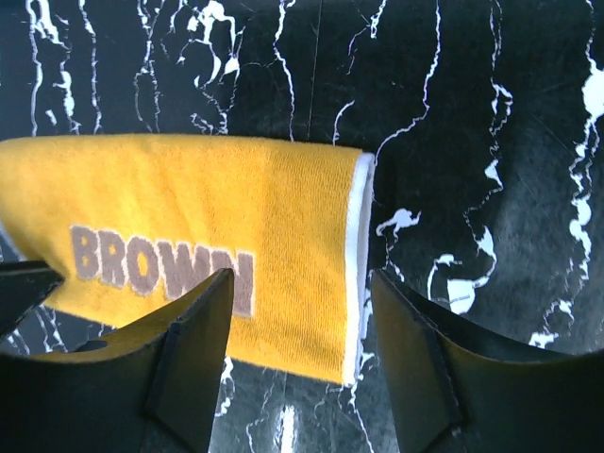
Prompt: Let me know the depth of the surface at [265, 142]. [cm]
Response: I'd say 18.4 centimeters.

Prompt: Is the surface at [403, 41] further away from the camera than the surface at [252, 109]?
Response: no

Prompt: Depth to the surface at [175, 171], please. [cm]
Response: Roughly 19.6 centimeters from the viewpoint.

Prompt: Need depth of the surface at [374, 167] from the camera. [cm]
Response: Somewhere near 18.3 centimeters.

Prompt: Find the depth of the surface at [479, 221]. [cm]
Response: Approximately 17.7 centimeters.

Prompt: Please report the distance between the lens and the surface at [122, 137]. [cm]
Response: 21.0 centimeters or so.

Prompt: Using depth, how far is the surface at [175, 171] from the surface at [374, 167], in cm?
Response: I'd say 10.4 centimeters.

